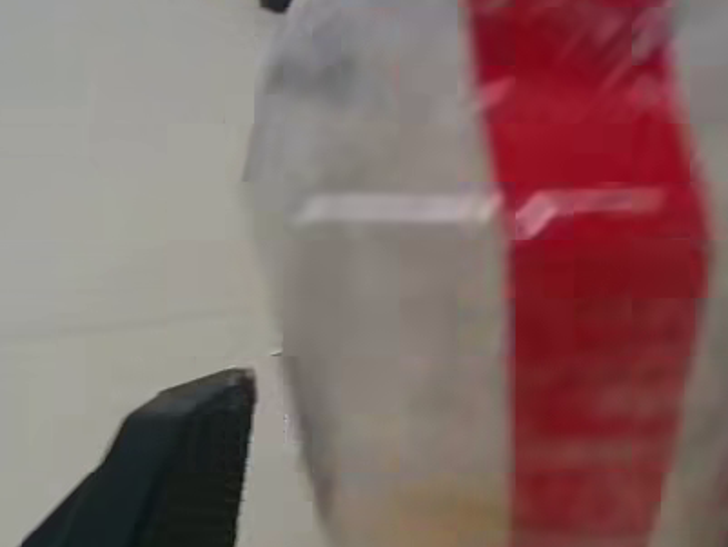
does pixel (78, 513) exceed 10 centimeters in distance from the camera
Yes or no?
No.

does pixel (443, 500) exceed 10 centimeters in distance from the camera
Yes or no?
No.

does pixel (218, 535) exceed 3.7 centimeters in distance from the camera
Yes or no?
Yes.

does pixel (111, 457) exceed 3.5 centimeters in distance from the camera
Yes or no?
Yes.

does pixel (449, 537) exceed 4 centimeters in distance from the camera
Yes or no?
Yes.

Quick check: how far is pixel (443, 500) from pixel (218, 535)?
31 millimeters

